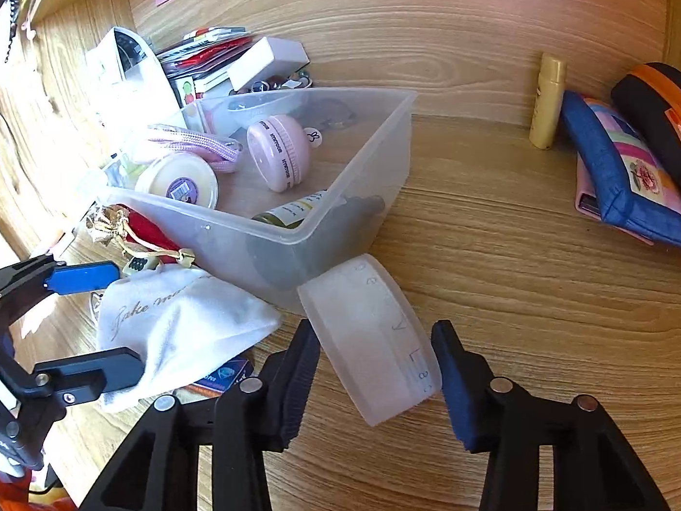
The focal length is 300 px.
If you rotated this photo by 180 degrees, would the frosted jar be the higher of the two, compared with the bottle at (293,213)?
yes
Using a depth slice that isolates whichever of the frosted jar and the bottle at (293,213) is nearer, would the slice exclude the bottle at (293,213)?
yes
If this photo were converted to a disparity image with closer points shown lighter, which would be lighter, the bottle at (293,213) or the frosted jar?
the frosted jar
